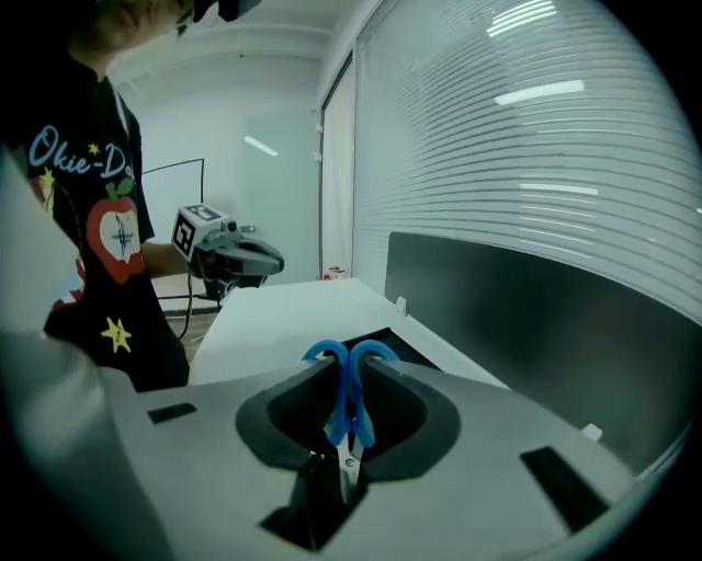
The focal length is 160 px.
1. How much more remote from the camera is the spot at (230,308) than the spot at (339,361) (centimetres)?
39.7 cm
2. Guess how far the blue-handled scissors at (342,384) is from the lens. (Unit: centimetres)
10.5 cm
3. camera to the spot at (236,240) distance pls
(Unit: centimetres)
24.8 cm
